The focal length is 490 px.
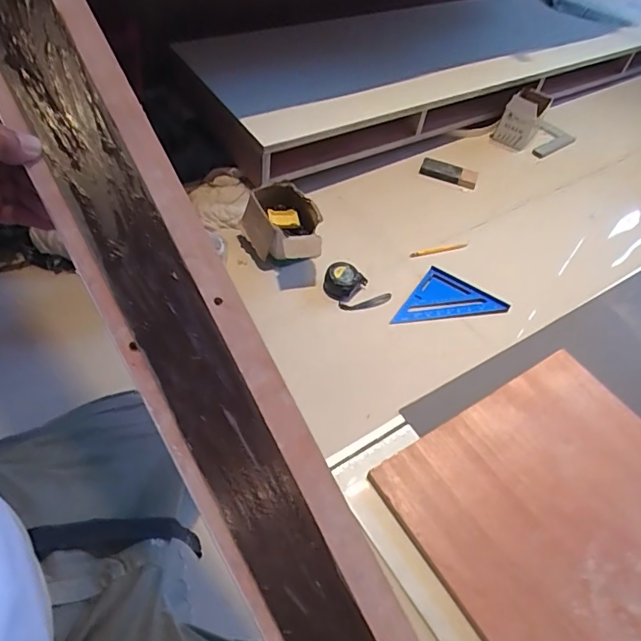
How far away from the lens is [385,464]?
77.8cm

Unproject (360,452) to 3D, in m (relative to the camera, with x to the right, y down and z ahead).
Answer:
(0.065, 0.215, 0.800)

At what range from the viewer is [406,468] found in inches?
30.56

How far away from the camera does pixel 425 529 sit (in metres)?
0.726

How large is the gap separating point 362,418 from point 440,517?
196 millimetres

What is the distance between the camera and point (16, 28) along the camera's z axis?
0.390 m

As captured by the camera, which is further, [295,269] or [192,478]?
[295,269]

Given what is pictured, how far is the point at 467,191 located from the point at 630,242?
0.374m

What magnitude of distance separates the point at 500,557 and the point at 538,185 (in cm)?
87.0

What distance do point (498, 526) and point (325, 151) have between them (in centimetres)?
85.3

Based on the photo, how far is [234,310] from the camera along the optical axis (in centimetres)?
41.1

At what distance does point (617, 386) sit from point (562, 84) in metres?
0.863

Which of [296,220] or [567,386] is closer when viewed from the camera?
[567,386]

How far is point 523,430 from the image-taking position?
816 millimetres

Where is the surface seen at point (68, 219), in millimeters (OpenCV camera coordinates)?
(-194, -78, 379)

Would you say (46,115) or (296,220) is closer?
(46,115)

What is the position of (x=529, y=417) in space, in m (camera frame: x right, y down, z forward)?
(0.353, 0.164, 0.832)

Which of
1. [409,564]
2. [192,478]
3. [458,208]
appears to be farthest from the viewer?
[458,208]

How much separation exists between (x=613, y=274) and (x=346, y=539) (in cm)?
90.3

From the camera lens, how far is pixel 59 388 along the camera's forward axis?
2.950 ft

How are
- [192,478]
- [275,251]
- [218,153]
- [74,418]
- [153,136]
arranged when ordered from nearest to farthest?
[192,478]
[153,136]
[74,418]
[275,251]
[218,153]

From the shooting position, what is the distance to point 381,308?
1.004 meters

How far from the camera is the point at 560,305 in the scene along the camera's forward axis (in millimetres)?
981
